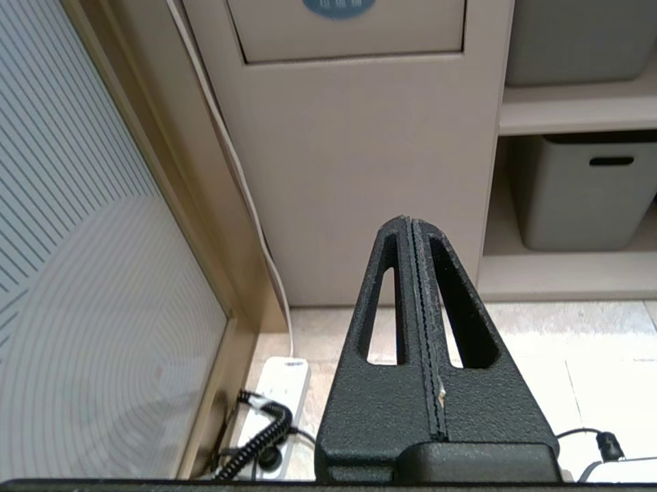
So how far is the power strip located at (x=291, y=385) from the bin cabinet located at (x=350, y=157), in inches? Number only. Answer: 17.7
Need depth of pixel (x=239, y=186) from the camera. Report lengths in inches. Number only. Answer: 28.5
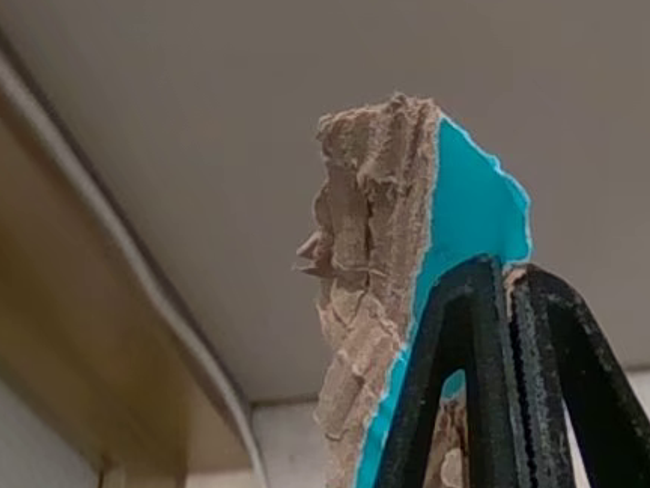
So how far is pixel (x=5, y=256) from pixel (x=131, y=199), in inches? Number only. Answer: 3.4
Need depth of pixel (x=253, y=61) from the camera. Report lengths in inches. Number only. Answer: 22.3
